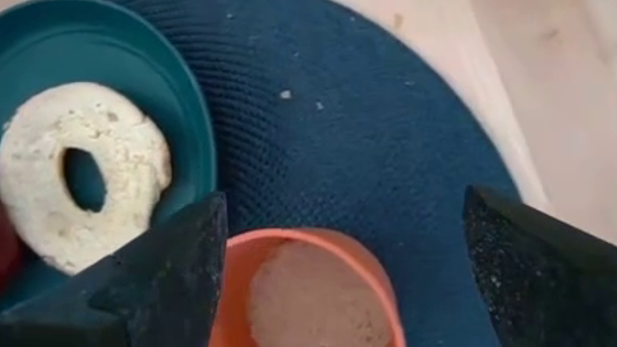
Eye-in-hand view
Query: How do the spot at (594, 276) and the spot at (421, 72) compare, which is closer to the camera?
Result: spot at (594, 276)
Query: Compute the depth of the spot at (93, 194) in camera coordinates. I need it in m. Just the number.
Result: 0.278
Query: Where along the depth axis is the spot at (433, 241), counting from the camera, in m? Just the number.
Result: 0.249
Query: Give me the range from the camera to the spot at (101, 296). I need it in m. Just the number.
Result: 0.063
